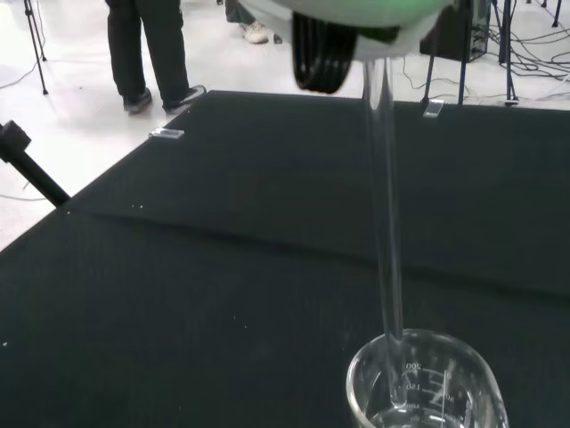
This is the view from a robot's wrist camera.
Quick one: how much further out is pixel (472, 107) than pixel (99, 318)?
24.4 centimetres, approximately.
Quick one: how much further out is pixel (95, 108) than pixel (17, 270)?
225.8 centimetres, approximately.
Quick one: how much further out is pixel (262, 36) than pixel (437, 257)?
293.4 centimetres, approximately.
Quick check: how far is pixel (437, 257) from pixel (95, 108)?
~262.2 centimetres
In this picture, how far from the camera is pixel (284, 153)?
Roughly 65.2 centimetres from the viewpoint.
Distance from pixel (284, 153) to pixel (99, 318)?
Around 29.7 centimetres.
